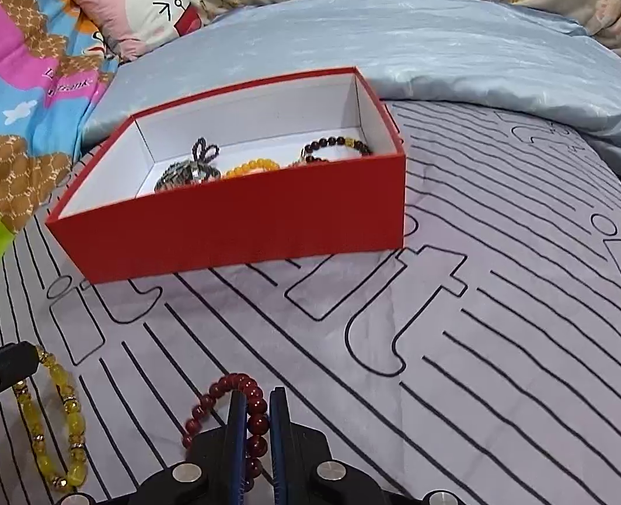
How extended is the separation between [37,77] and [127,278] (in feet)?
1.887

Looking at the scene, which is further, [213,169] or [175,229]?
[213,169]

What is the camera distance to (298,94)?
322 mm

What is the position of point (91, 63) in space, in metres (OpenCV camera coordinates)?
(-0.429, -0.424, 0.585)

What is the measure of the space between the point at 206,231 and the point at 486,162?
0.772ft

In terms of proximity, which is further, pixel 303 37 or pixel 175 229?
pixel 303 37

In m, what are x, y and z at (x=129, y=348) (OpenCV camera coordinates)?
(-0.108, 0.056, 0.192)

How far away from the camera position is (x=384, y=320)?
0.612 ft

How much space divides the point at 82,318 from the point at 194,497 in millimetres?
204

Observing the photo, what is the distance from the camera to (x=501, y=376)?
0.503 feet

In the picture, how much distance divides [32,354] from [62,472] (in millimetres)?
70

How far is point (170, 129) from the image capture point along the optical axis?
1.108 feet

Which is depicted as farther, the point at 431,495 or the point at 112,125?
the point at 112,125

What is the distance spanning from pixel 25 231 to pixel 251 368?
13.37 inches

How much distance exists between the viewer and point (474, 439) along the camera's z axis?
0.135 meters

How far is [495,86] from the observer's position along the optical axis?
1.143ft

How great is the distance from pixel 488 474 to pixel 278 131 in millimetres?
328

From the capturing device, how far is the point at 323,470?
0.071 meters

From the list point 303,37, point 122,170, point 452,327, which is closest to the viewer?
point 452,327

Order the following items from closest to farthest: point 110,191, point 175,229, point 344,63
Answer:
point 175,229 → point 110,191 → point 344,63

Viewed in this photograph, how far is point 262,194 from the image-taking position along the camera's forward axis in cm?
18.9

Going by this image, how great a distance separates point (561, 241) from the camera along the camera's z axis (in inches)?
8.19

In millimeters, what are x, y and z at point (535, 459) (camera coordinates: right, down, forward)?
(107, 85, 121)
